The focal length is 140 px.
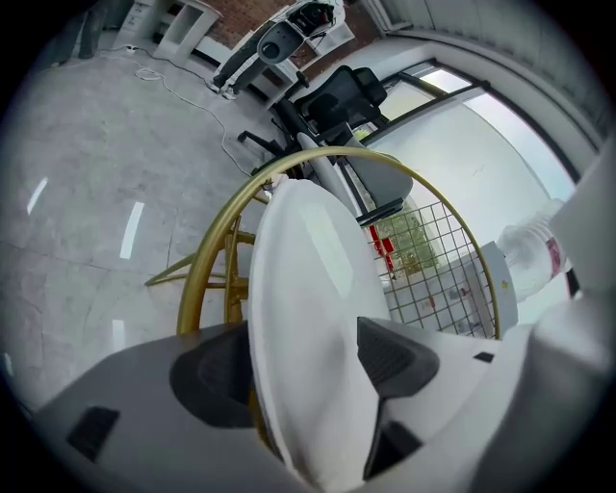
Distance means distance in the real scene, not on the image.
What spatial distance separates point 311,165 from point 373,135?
124.7cm

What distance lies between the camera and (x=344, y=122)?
558 millimetres

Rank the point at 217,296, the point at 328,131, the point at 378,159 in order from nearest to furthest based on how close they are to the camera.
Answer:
the point at 378,159
the point at 217,296
the point at 328,131

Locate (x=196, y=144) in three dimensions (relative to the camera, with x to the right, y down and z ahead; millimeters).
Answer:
(-618, -564, 580)

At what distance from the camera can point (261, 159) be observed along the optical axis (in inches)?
40.09

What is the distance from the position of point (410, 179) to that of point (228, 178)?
997mm

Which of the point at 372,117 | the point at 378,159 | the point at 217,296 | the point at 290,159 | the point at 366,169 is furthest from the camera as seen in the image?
the point at 372,117

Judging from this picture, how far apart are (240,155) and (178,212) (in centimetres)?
63.0

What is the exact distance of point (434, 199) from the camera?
926mm

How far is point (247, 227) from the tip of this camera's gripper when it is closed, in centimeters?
70.2

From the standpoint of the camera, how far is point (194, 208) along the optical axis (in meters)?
0.498

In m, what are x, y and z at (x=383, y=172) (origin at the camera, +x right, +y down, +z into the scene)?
(0.412, -0.416, 0.707)

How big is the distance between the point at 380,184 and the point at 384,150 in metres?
0.882

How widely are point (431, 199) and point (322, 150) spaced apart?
1.264 m

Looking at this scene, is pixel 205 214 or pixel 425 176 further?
pixel 425 176

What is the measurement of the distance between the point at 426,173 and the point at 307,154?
1398 millimetres

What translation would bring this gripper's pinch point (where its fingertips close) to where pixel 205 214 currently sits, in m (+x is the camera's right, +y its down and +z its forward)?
(-0.447, -0.194, 0.421)

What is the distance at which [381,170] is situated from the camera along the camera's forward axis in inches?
27.92

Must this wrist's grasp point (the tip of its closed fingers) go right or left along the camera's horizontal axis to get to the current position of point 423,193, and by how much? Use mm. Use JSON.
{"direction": "right", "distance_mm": 935}

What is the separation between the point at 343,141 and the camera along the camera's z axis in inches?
26.23

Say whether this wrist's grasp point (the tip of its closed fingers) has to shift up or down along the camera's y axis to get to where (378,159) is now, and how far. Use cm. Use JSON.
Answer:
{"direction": "up", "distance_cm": 20.8}

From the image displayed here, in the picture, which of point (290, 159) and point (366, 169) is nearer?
point (290, 159)

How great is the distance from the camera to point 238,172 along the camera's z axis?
30.19 inches

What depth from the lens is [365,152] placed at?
0.206m

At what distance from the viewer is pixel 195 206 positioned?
1.652ft

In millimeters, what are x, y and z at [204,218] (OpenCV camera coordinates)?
(-435, -122, 522)

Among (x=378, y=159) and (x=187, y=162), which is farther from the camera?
(x=187, y=162)
